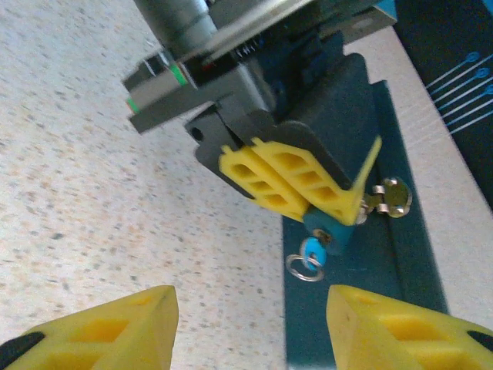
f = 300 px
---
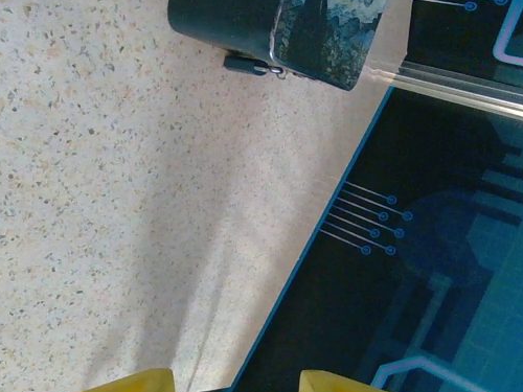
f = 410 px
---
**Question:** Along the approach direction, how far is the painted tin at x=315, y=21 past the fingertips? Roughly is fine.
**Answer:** 8 in

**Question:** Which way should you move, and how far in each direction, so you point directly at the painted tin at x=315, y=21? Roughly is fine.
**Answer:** 2 in to the right, 3 in up

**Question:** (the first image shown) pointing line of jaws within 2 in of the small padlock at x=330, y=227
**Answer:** yes

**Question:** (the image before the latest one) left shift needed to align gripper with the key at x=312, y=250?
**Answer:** no

